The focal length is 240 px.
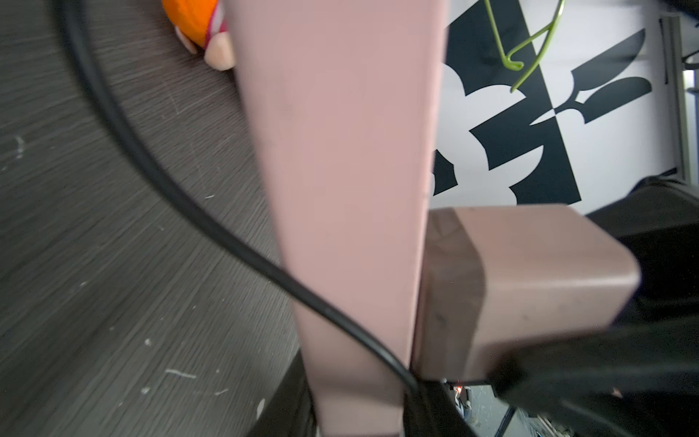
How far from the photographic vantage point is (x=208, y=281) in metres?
0.17

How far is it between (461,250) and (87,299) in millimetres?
175

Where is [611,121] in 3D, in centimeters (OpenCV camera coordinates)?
(43.5, -14.2, 41.5)

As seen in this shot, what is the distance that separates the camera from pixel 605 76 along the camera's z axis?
37.9cm

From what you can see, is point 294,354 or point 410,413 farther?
point 294,354

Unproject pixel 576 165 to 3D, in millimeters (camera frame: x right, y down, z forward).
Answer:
(425, -80, 472)

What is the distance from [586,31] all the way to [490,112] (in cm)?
14.8

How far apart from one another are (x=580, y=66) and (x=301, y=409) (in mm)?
544

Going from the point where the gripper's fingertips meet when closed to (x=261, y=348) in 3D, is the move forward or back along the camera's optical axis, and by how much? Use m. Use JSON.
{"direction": "forward", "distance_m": 0.084}

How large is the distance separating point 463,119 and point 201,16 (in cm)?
42.0

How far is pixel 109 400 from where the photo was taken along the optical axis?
0.12 metres

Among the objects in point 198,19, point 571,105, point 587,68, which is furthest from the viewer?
point 571,105

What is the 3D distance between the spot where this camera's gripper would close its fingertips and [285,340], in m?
0.12

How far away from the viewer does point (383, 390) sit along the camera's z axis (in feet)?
0.22

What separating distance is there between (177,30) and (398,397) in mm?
293

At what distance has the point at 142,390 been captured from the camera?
12.5cm

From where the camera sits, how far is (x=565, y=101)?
0.41 meters

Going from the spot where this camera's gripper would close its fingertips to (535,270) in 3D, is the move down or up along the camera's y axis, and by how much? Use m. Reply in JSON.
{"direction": "up", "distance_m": 0.039}

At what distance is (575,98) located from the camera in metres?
0.41

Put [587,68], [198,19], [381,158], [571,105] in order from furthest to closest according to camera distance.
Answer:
[571,105] > [587,68] > [198,19] > [381,158]

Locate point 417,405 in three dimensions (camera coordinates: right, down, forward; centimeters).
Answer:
(1.6, 4.7, 6.3)

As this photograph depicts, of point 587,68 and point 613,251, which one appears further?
point 587,68

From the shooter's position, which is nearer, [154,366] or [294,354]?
[154,366]

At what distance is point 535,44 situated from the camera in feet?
1.21

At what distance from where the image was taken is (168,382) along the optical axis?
13.4cm

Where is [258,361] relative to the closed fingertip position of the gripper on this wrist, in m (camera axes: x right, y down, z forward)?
(-0.070, 0.051, 0.079)

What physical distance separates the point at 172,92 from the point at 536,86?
0.50 metres
